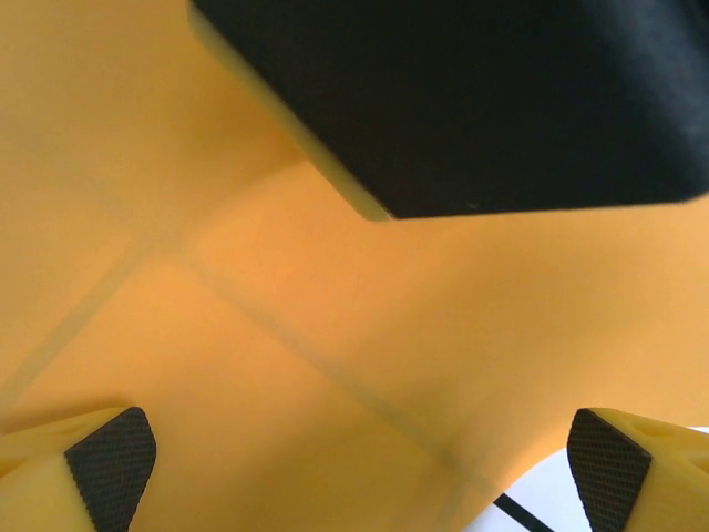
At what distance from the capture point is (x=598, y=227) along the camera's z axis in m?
0.138

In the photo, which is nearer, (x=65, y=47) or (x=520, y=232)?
(x=65, y=47)

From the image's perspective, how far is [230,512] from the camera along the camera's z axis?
99mm

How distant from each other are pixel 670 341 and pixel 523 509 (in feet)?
0.243

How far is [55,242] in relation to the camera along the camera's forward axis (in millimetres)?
93

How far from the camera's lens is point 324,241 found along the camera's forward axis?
111mm

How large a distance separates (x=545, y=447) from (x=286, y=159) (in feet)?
0.351

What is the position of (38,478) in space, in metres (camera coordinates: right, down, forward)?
(-0.046, 0.031, 0.064)

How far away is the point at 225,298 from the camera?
0.337 feet

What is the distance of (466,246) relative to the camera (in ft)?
0.404

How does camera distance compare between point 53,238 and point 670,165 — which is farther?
point 53,238

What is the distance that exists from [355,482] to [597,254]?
0.100 m

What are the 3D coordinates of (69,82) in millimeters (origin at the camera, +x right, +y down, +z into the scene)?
(-64, -42, 97)

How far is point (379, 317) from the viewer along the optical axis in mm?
113

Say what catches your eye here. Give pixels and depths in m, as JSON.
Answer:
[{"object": "black block", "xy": [476, 100], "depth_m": 0.040}]

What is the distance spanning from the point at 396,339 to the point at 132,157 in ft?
0.253

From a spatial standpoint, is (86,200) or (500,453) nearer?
(86,200)

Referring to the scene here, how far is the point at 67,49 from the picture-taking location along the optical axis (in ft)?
0.321
